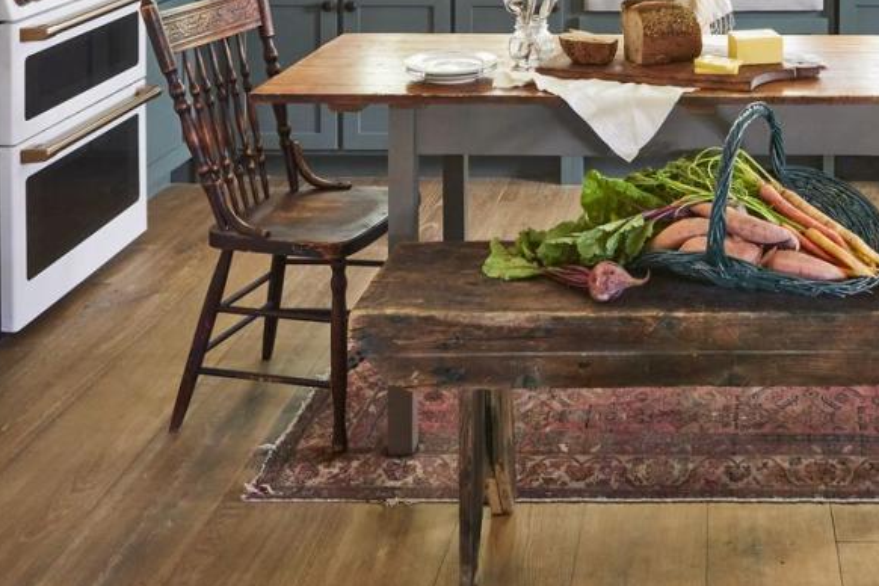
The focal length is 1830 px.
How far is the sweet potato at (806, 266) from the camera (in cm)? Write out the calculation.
Opposite edges: (764, 260), (846, 273)
Physical size ≈ 13.1 cm
Size in pixels = √((846 − 764)² + (273 − 260)²) = 83 px
Depth = focal length × physical size / size in pixels = 1830 × 13.1 / 83 = 288.8 cm
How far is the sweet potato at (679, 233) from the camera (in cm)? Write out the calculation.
Opposite edges: (652, 239), (707, 234)
Physical size ≈ 8.9 cm
Size in pixels = √((707 − 652)² + (239 − 234)²) = 55 px
Depth = focal length × physical size / size in pixels = 1830 × 8.9 / 55 = 296.1 cm
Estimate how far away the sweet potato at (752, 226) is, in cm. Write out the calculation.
Opposite edges: (694, 207), (798, 246)
Physical size ≈ 17.7 cm
Size in pixels = √((798 − 694)² + (246 − 207)²) = 111 px
Depth = focal length × physical size / size in pixels = 1830 × 17.7 / 111 = 291.8 cm
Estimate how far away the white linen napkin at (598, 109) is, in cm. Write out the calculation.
Opposite edges: (505, 75), (684, 93)
Physical size ≈ 33.4 cm
Size in pixels = √((684 − 505)² + (93 − 75)²) = 180 px
Depth = focal length × physical size / size in pixels = 1830 × 33.4 / 180 = 339.6 cm
